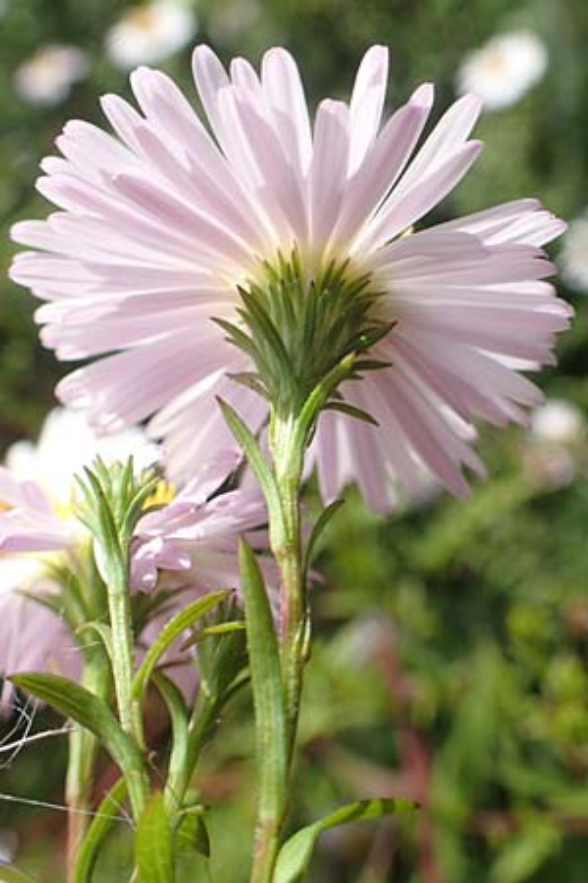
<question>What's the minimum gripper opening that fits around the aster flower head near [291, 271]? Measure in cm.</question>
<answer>Just about 4 centimeters.</answer>
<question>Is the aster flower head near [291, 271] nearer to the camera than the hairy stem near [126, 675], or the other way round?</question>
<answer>The hairy stem, I think.</answer>
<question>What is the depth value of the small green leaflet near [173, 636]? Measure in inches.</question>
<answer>It's 6 inches away.</answer>
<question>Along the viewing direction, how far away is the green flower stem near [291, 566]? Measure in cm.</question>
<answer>About 15 centimeters.</answer>
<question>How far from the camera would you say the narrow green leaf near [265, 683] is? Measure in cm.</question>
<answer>That's 14 centimeters.</answer>
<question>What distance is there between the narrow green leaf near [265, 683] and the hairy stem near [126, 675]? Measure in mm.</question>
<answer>8 millimeters</answer>
